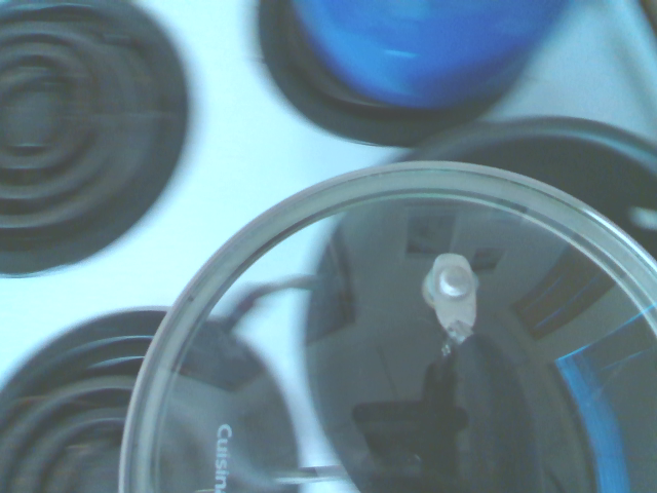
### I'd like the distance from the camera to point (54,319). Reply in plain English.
From the lens, point (54,319) is about 39.0 cm away.

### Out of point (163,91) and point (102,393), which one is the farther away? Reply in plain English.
Measured from the camera, the farther of point (163,91) and point (102,393) is point (163,91).

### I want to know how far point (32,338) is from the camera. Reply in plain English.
The range from the camera to point (32,338) is 38.8 cm.

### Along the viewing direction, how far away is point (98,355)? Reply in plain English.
Measured from the camera, point (98,355) is 37.3 cm away.

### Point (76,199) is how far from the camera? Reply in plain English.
Relative to the camera, point (76,199) sits at a depth of 40.0 cm.

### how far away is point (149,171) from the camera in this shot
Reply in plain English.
The camera sees point (149,171) at a depth of 40.8 cm.

